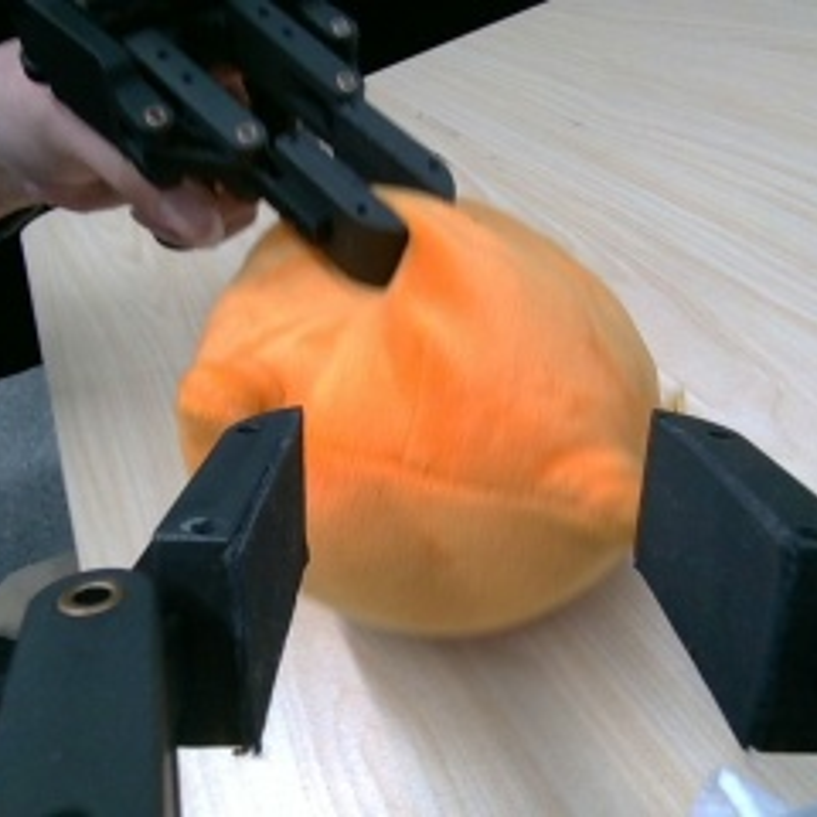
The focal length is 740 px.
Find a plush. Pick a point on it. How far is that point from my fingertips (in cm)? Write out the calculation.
Where the fingertips would meet: pixel (460, 451), depth: about 11.2 cm
Plush: pixel (468, 372), depth: about 16.0 cm
Ahead = object depth - fingertip depth = 16.0 - 11.2 = 4.8 cm
Right of the fingertips: about 0.5 cm
Down from the fingertips: about -1.4 cm
Total distance = sqrt(ahead^2 + right^2 + down^2) = sqrt(4.8^2 + 0.5^2 + (-1.4)^2) = 5.0 cm
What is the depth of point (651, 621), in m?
0.21
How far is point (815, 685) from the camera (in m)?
0.07
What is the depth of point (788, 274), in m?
0.31
